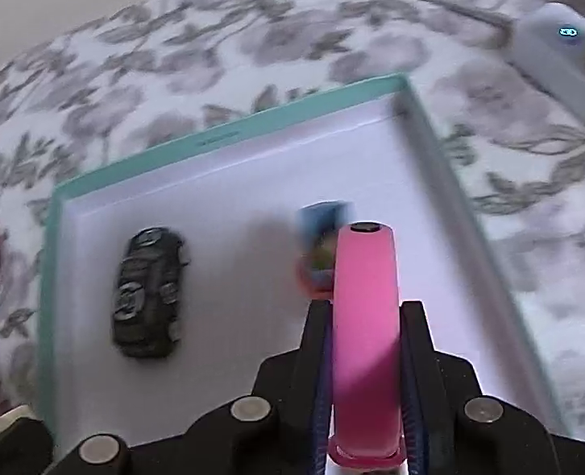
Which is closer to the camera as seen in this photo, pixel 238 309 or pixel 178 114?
pixel 238 309

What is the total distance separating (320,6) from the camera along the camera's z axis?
36.5 cm

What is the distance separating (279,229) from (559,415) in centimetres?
16.9

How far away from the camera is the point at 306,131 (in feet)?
0.95

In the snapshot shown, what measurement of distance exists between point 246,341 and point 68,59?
34.4 cm

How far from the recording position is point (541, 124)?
26.2cm

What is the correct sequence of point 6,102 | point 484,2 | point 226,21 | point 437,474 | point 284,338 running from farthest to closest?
point 6,102, point 226,21, point 484,2, point 284,338, point 437,474

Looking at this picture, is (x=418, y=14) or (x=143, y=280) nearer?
(x=143, y=280)

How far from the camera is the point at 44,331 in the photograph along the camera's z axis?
0.25 m

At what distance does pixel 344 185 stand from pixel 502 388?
0.450 feet

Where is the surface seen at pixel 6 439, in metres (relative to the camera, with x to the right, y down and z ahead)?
(-0.096, 0.068, 0.135)

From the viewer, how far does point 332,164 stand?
0.925 feet

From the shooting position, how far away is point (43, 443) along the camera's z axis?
148 millimetres

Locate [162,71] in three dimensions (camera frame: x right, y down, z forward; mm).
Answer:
(-107, -129, 372)

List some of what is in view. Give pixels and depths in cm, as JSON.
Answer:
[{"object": "pink wristband", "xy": [363, 342], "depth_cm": 10.7}]

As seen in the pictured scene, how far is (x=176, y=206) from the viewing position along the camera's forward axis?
0.970 ft

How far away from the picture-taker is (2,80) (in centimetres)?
44.8

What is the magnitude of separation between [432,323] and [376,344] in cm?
12.6
